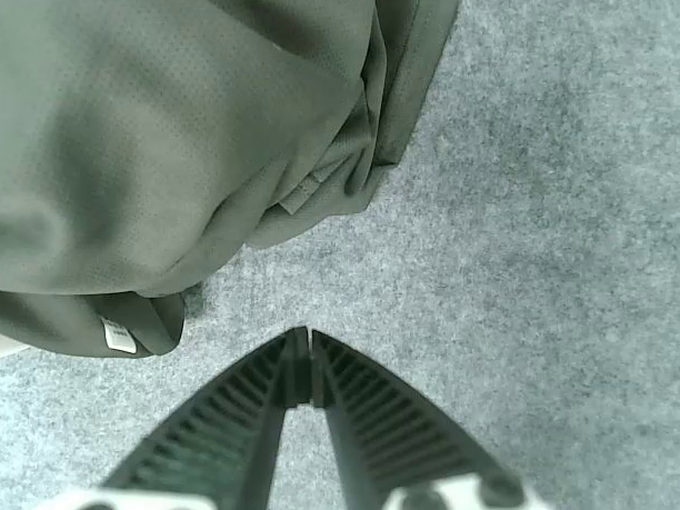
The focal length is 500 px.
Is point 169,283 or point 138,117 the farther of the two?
point 169,283

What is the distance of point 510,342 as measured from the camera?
0.835 ft

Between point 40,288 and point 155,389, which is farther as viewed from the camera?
point 155,389

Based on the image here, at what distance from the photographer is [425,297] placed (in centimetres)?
25.2

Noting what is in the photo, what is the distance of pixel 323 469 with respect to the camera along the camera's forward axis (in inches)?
10.27

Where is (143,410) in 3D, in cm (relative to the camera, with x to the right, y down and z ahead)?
(-10.3, 8.1, 26.3)

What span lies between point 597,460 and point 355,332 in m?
0.143

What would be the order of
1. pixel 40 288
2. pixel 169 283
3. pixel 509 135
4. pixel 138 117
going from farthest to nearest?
pixel 509 135 → pixel 169 283 → pixel 40 288 → pixel 138 117

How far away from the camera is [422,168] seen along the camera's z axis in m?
0.244

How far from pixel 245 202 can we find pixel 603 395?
207mm

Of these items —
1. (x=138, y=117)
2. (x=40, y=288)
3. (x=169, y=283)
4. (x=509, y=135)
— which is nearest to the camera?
(x=138, y=117)

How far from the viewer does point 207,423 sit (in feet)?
0.303

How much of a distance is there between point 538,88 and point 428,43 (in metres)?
0.057

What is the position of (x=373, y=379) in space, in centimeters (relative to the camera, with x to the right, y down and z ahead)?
(0.7, 2.7, 10.9)

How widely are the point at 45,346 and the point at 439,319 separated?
0.566 ft

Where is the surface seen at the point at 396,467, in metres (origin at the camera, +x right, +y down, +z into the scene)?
(0.009, 0.034, 0.081)

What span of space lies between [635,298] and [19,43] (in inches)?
10.50

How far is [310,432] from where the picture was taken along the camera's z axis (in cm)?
26.0

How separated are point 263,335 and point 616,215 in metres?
0.183

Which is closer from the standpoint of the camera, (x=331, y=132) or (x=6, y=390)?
(x=331, y=132)

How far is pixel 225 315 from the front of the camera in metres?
0.255

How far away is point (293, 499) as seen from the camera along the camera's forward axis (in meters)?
0.264

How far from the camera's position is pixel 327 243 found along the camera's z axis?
24.9 cm
